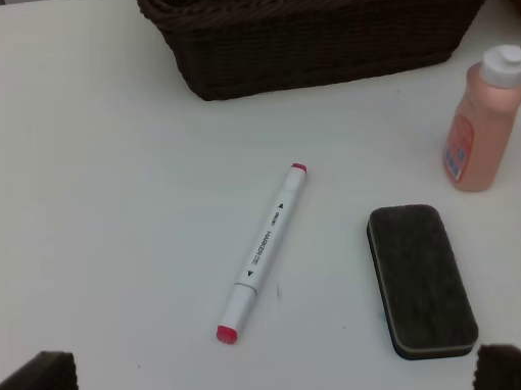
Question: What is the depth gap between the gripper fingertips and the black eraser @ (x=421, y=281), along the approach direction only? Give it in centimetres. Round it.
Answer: 27cm.

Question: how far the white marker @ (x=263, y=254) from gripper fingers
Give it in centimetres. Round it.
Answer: 32cm.

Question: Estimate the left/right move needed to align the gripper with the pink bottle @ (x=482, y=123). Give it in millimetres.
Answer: Right by 155mm.

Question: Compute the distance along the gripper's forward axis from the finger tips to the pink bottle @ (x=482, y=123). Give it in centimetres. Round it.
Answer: 32cm.

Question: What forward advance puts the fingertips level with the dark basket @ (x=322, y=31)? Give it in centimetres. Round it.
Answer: 42cm.

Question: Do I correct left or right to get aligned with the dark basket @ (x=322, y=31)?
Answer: Right.

